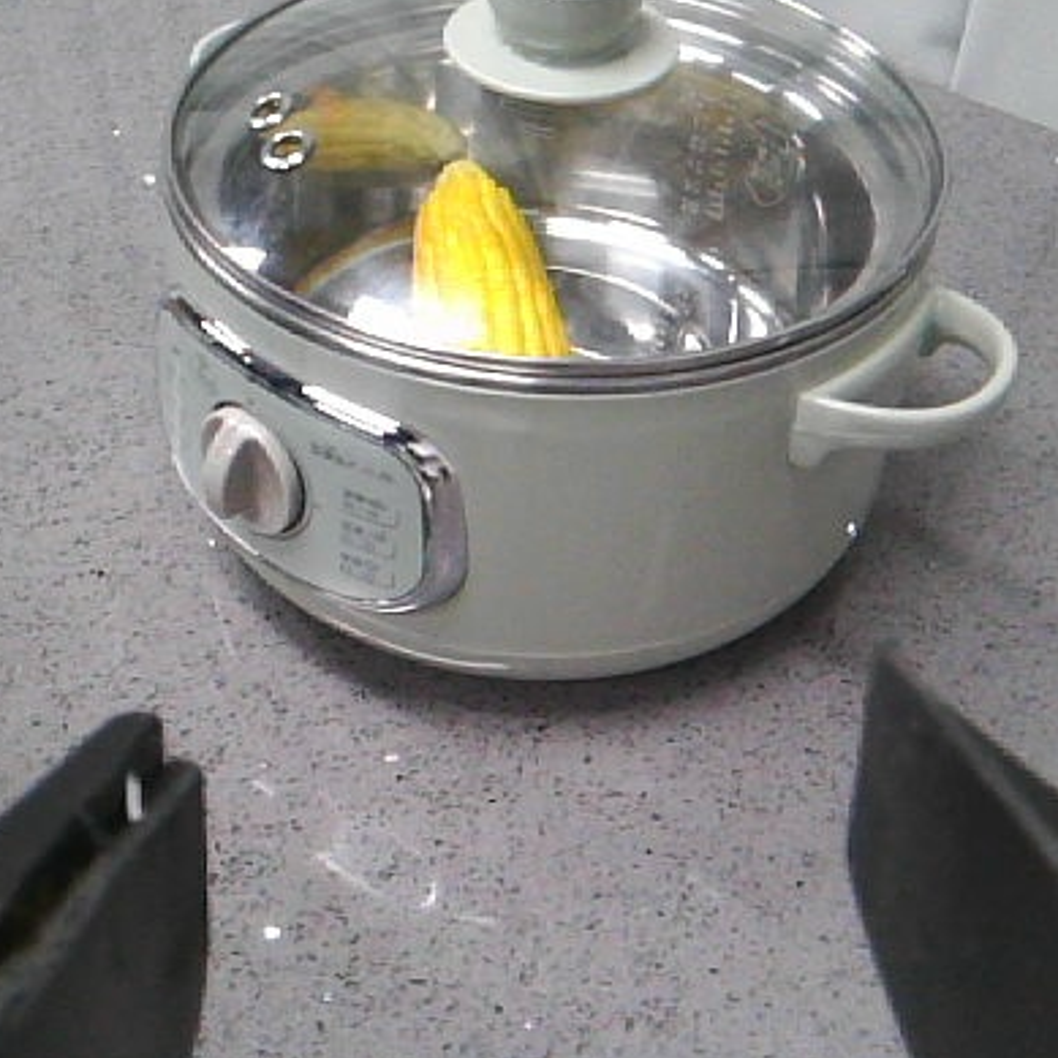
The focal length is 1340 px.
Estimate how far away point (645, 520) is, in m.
0.36
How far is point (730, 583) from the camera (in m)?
0.39
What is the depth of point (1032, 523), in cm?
49.7
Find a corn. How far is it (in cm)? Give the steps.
Pixel: (482, 286)
Endpoints: (414, 257), (539, 257)
Apparent span = 539 - 414 = 125 px
Actual span ≈ 4.3 cm
Depth = focal length · actual span / apparent span = 1340 · 4.3 / 125 = 46.1 cm
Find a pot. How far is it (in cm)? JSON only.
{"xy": [596, 504], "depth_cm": 35.6}
